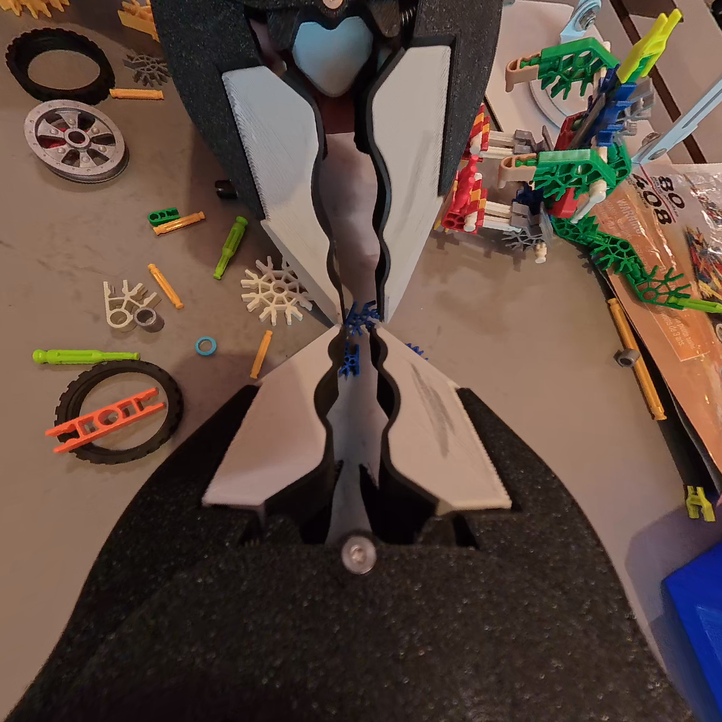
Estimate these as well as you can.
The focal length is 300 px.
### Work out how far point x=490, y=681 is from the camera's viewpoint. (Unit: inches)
~1.5 inches

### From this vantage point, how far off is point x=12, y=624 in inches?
~4.4 inches

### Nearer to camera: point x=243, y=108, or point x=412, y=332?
point x=243, y=108

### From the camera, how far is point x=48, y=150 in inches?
~5.7 inches

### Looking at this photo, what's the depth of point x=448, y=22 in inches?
~3.4 inches

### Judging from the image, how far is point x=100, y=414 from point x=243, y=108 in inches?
~5.0 inches

